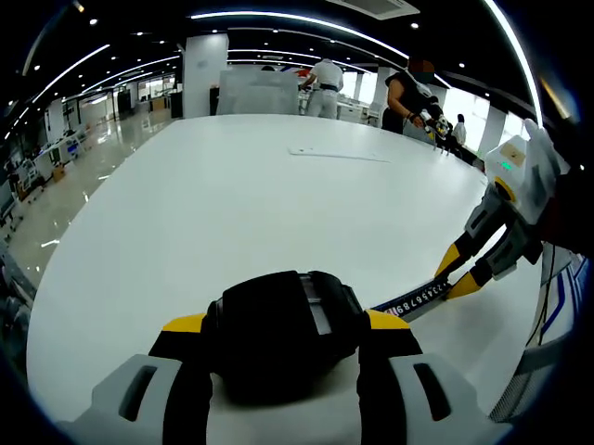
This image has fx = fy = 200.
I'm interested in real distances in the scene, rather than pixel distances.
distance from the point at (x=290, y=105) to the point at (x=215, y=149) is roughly 78.4 cm
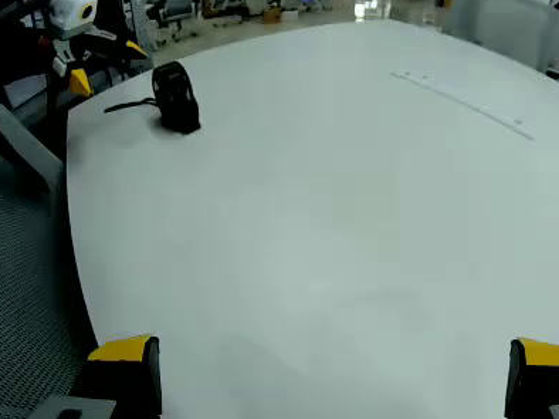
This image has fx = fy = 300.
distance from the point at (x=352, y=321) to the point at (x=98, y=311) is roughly 20.6 cm
